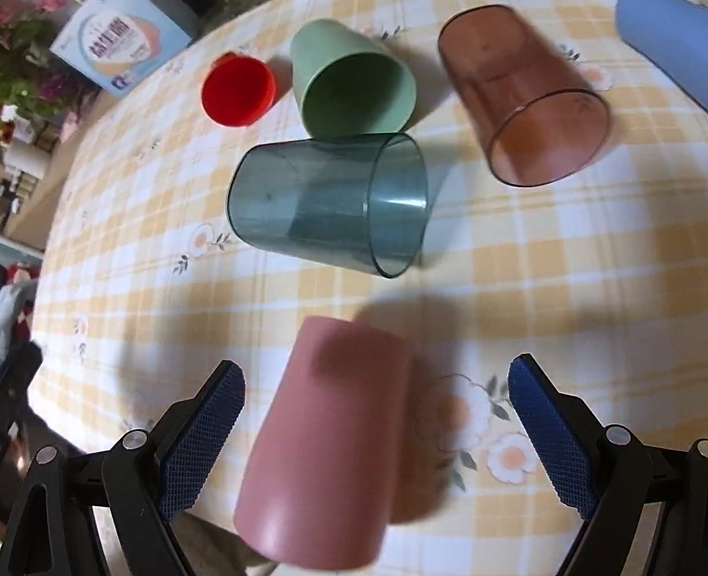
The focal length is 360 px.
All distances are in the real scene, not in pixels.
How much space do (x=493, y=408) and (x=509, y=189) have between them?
118mm

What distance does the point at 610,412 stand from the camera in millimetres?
133

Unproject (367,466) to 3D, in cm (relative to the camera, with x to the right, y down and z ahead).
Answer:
(0.5, 7.1, 12.9)

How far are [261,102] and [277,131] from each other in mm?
48

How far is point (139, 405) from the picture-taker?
0.885 feet

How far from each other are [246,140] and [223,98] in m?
0.046

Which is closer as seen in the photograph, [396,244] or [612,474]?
[612,474]

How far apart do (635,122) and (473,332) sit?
16.9cm

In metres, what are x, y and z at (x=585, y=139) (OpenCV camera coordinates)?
(0.118, -0.075, 0.143)

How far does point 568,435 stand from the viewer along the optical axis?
0.069m

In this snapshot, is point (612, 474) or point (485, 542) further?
point (485, 542)

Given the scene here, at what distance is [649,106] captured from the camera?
149 millimetres

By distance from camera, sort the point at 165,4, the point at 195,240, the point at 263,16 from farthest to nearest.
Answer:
1. the point at 165,4
2. the point at 263,16
3. the point at 195,240

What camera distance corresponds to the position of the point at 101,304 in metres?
0.339

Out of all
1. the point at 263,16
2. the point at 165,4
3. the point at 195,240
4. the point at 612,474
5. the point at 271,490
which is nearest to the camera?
the point at 612,474

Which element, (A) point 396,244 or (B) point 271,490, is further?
(A) point 396,244

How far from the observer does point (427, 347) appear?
0.595 feet

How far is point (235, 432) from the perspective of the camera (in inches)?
8.61

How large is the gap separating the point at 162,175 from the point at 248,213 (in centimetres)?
23.9

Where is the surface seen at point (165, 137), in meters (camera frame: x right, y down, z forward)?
(-0.233, -0.179, 0.365)

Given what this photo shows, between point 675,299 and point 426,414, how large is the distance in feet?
0.479

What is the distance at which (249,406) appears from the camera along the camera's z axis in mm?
218

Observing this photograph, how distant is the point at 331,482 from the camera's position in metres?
0.122
